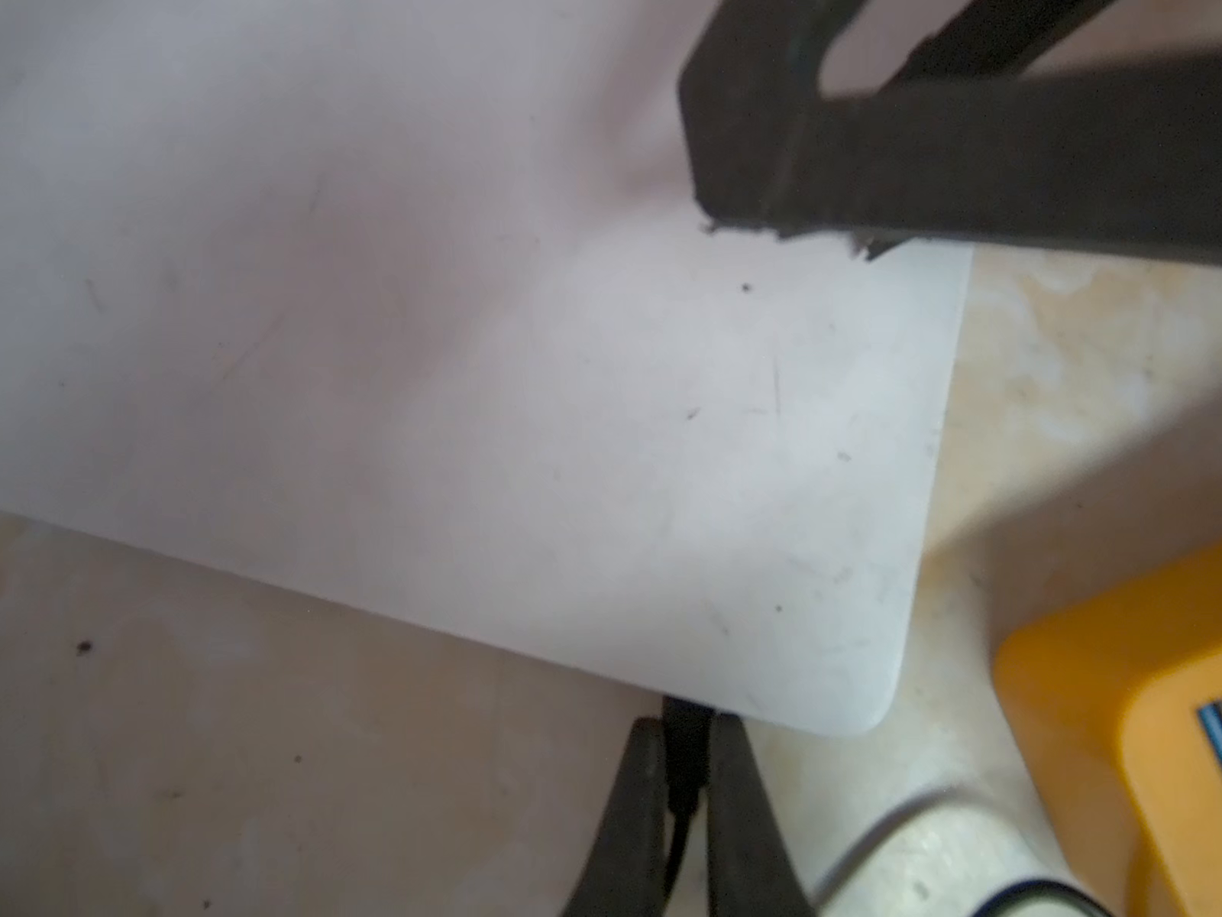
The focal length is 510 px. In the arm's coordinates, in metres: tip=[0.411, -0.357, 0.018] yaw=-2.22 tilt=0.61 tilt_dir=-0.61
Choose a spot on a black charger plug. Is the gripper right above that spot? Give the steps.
Black charger plug: pixel (688, 754)
Going straight down, the gripper lands at: (682, 743)
Offset right in the picture ≈ 0.001 m
Offset up in the picture ≈ 0.000 m
Picture right, in the arm's axes = (cos(yaw), sin(yaw)) = (cos(-2.22), sin(-2.22)) = (-0.605, -0.797)
Picture up, in the arm's axes = (-sin(yaw), cos(yaw)) = (0.797, -0.605)
Move = offset right × picture right + offset up × picture up = 0.001 × (-0.605, -0.797) + 0.000 × (0.797, -0.605) = (-0.001, -0.001) m
New position = tip + move = (0.411, -0.357) + (-0.001, -0.001) = (0.410, -0.358) m
Distance to move = √((-0.001)² + (-0.001)²) = 0.001 m
Lined up (within 0.02 m)? 0.001 < 0.02, so yes
